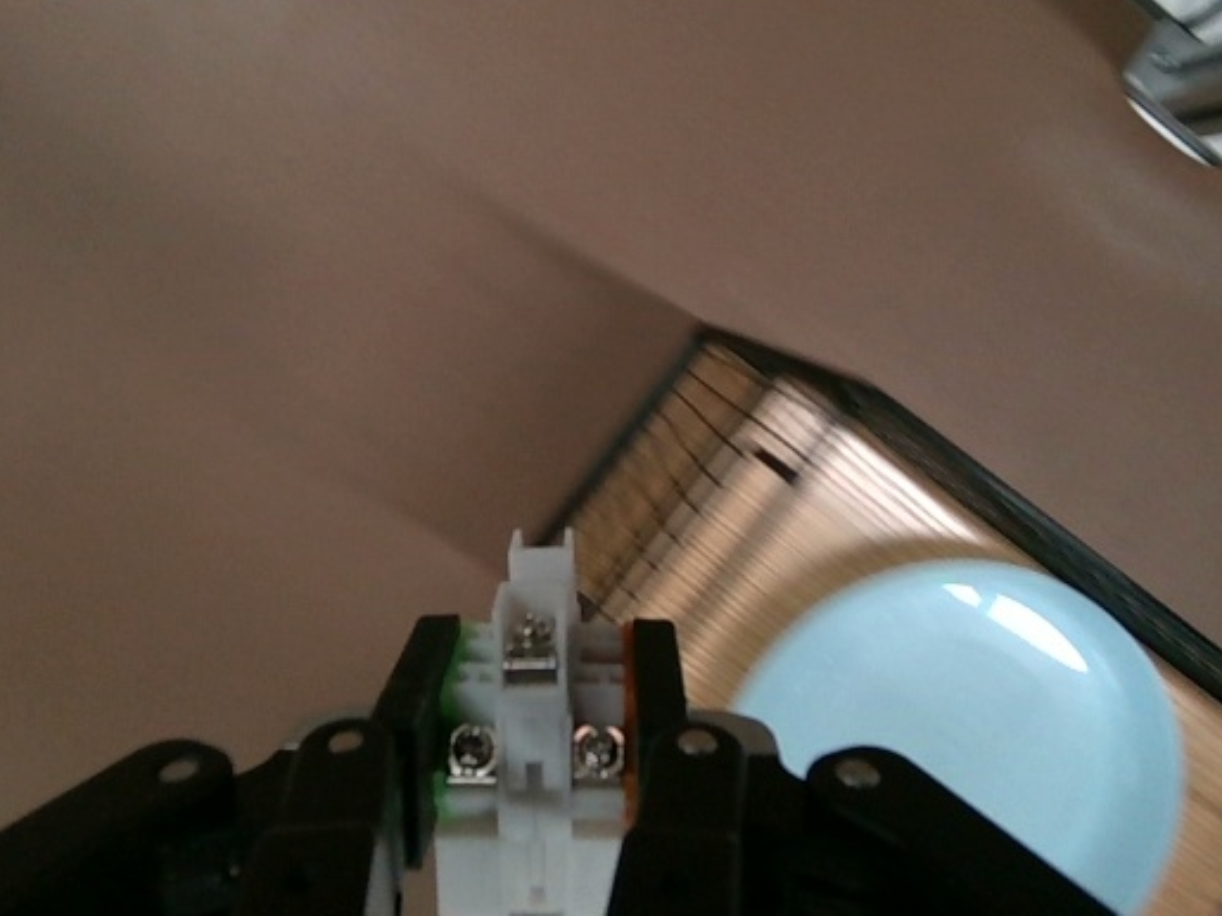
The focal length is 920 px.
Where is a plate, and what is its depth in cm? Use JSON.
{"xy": [976, 668], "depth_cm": 36.0}
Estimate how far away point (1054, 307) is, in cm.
51.4
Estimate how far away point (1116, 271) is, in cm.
51.5
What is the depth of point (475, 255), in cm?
49.4
